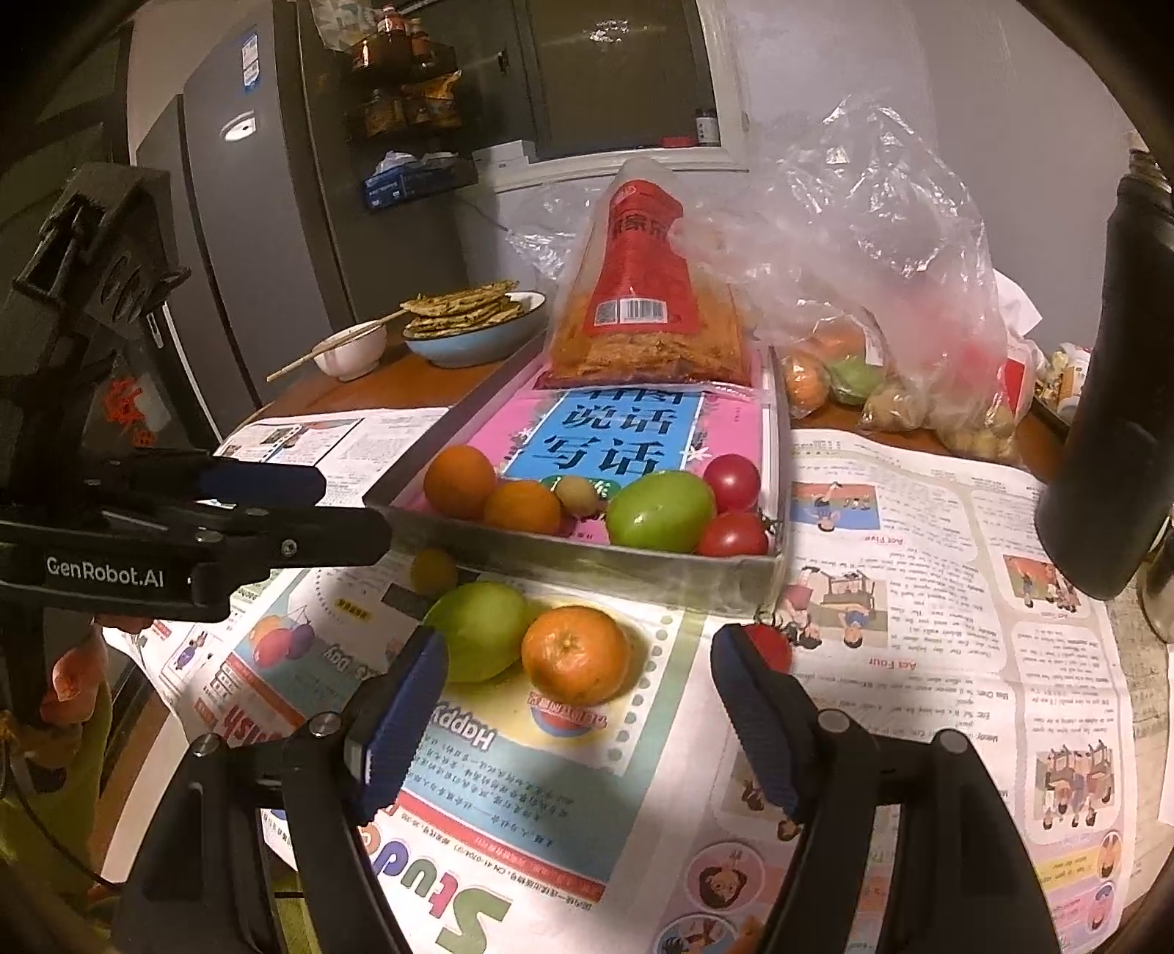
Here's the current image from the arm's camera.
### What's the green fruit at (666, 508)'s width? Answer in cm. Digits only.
5

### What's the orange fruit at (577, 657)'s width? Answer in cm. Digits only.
4

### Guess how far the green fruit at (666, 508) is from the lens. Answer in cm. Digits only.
19

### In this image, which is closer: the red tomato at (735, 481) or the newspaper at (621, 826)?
newspaper

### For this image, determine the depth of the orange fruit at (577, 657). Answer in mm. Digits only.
158

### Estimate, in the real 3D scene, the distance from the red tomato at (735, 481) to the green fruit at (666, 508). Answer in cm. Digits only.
5

